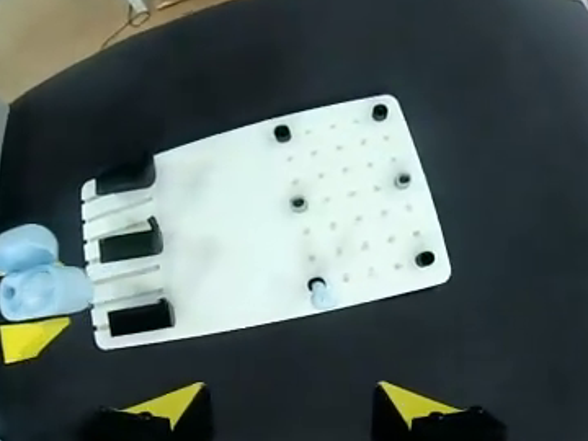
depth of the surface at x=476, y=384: 216 mm.
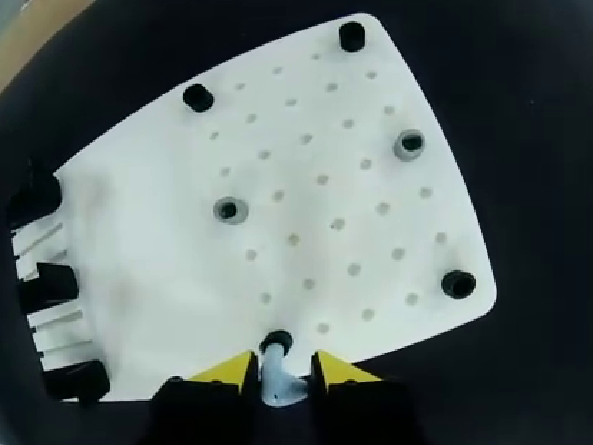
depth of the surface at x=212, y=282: 133 mm.
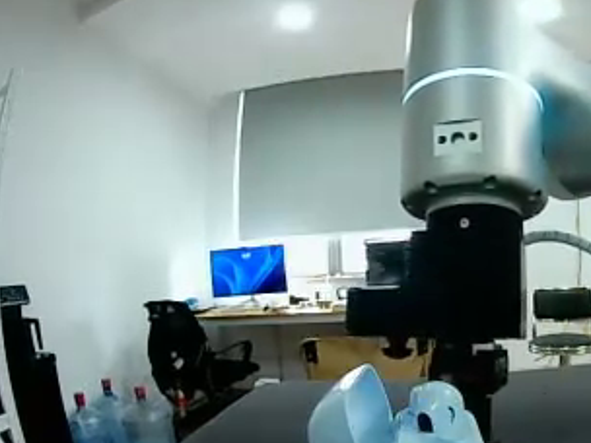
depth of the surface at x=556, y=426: 336 mm.
